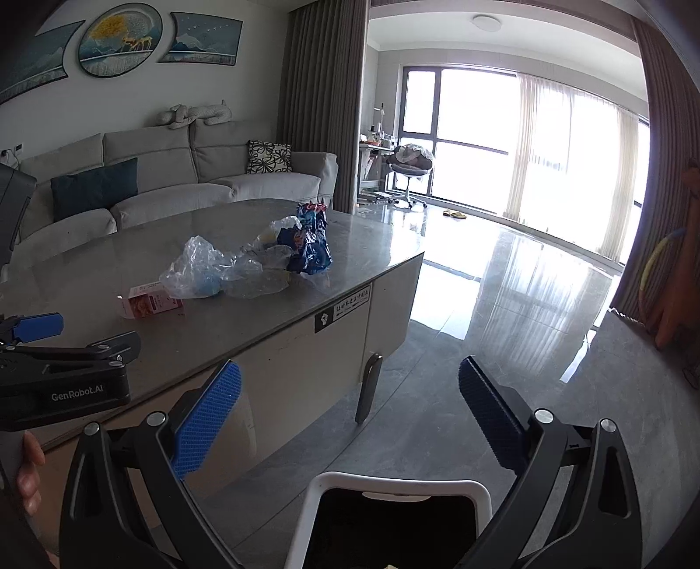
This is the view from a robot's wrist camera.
From the camera's point of view, which is nearer: the bin or pixel [350, 273]?
The bin
